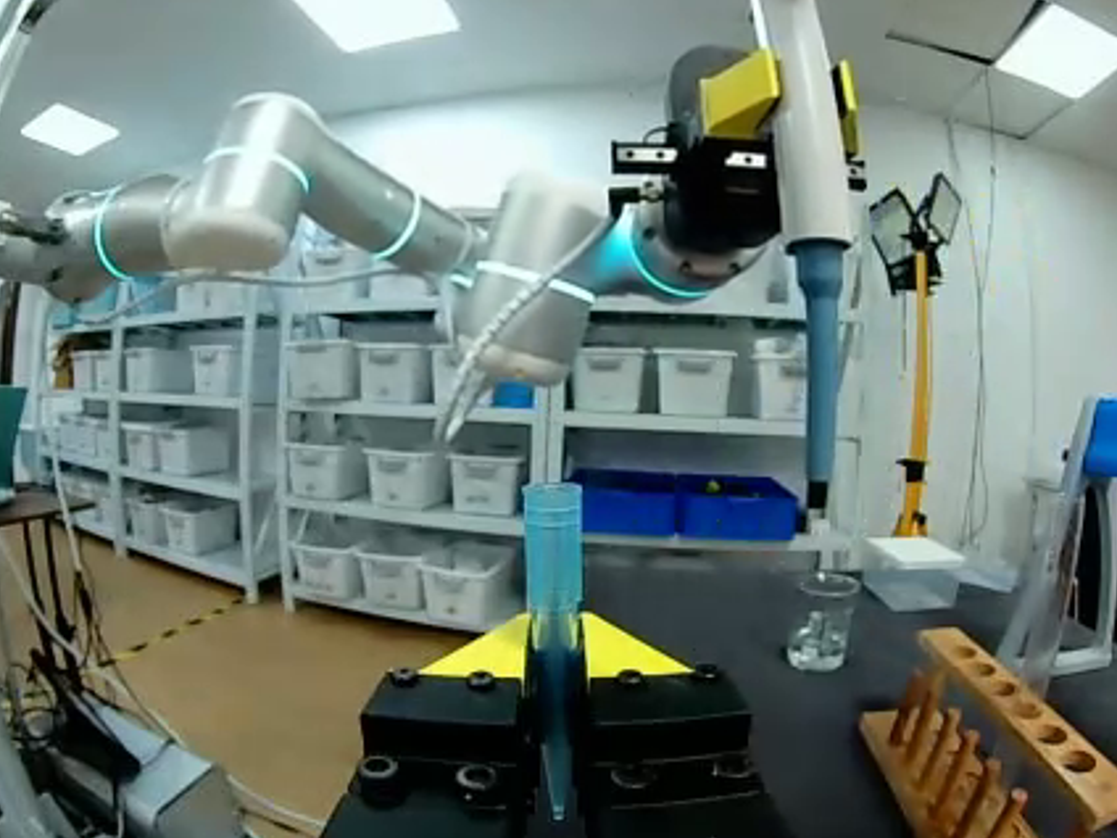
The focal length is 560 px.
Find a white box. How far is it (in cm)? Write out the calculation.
Pixel: (691, 375)
Opposite edges: (659, 382), (728, 382)
Apparent size = 728 - 659 = 69 px
True size ~ 24.6 cm
Distance from the camera = focal length * true size / apparent size = 560 * 24.6 / 69 = 199.7 cm
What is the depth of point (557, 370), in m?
0.435
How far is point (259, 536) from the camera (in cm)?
239.0
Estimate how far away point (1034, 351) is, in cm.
207.0
